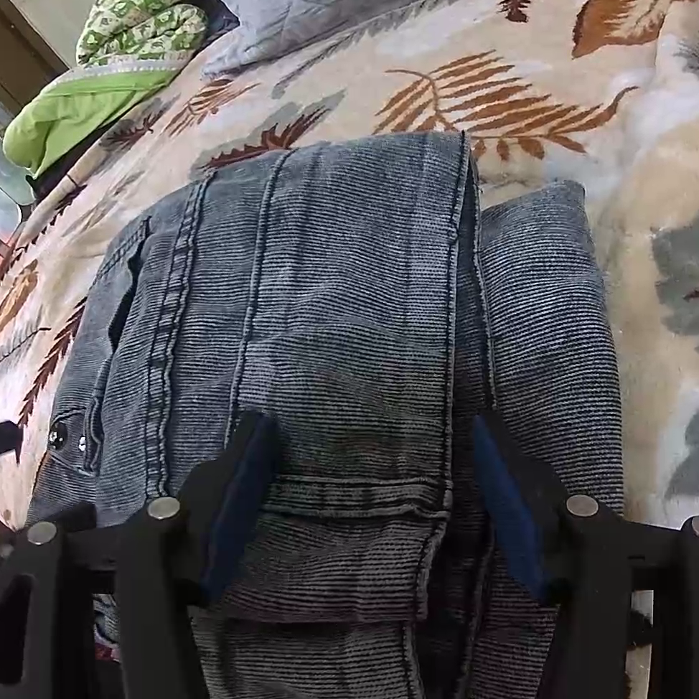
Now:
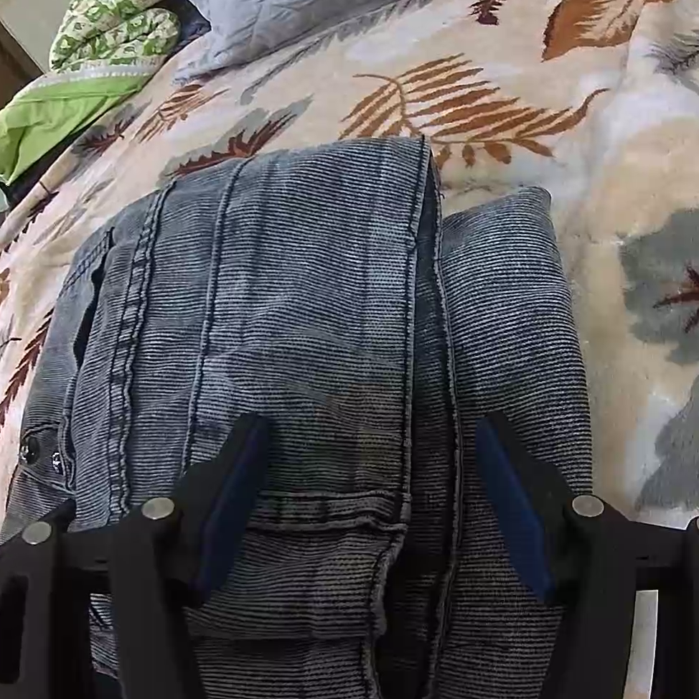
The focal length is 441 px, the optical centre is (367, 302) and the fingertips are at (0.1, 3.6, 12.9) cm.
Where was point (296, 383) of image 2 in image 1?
[339, 369]
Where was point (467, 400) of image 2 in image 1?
[503, 385]
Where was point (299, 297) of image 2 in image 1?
[343, 284]
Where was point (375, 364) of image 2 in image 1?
[418, 352]
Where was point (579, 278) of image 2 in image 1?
[614, 270]
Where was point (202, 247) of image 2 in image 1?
[245, 235]
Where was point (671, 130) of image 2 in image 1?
out of view
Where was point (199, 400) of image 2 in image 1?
[241, 385]
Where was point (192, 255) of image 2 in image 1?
[236, 243]
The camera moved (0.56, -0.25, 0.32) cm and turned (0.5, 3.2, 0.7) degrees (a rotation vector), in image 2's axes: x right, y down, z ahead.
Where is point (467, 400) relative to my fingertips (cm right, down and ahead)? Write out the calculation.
Same point in image 1: (503, 385)
Lens distortion: too large to triangulate
Depth: about 12.2 cm
Right of the camera: about 2.9 cm
Down from the camera: about 2.8 cm
From the fingertips = (right, down, depth) - fingertips = (2.9, 2.8, 12.2) - (0.1, 3.6, 12.9) = (2.8, -0.8, -0.7) cm
Would closing now pinch that exact spot? maybe
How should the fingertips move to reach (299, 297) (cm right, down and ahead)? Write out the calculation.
Same point in image 1: (343, 284)
Lens distortion: small
With the camera's turn undone = (343, 284) rotated by (-0.5, -3.2, -0.7) degrees = (318, 288)
Parallax in x = 318 - 299 = 19 px
Pixels from centre = 318 - 367 = -49 px
Depth = (focal length * move right - pixels from centre * move ahead) / parallax = (441 * 0.56 - (-49) * 0.32) / 19 = (246.96 - (-15.68)) / 19 = 262.64 / 19 = 13.8 cm
Right of the camera = (x - centre x) * depth / focal length = (299 - 367) * 13.8 / 441 = -2.1 cm
Down from the camera = (y - centre y) * depth / focal length = (297 - 302) * 13.8 / 441 = -0.2 cm
From the fingertips = (right, down, depth) - fingertips = (-2.1, -0.2, 13.8) - (0.1, 3.6, 12.9) = (-2.2, -3.8, 0.9) cm
Would closing now pinch that exact spot? no
